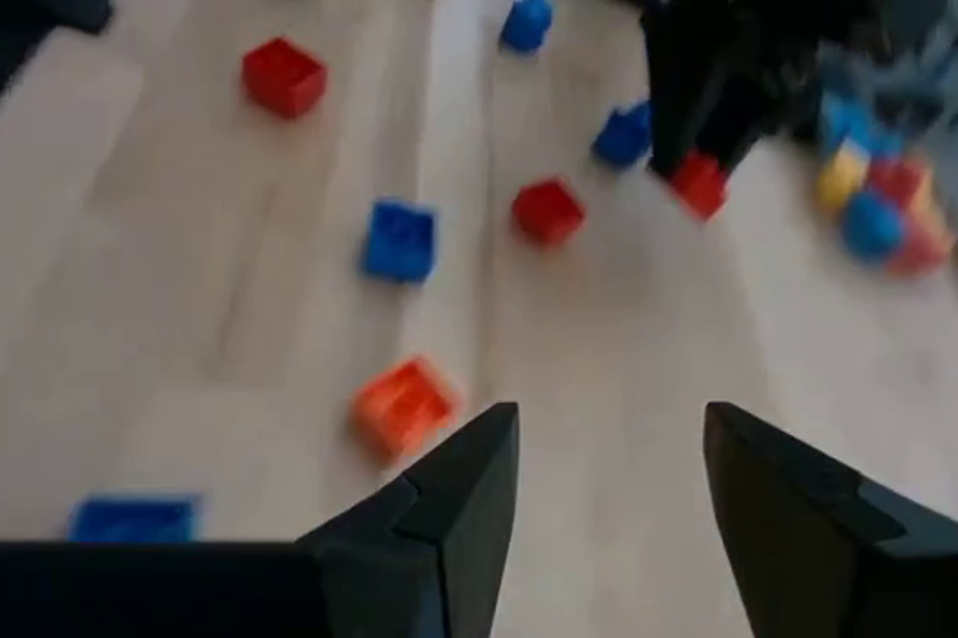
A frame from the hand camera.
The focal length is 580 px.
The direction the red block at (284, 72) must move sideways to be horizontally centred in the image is right.
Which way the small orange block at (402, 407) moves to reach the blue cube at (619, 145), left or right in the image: right.
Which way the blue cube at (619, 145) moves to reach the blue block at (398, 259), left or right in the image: left.
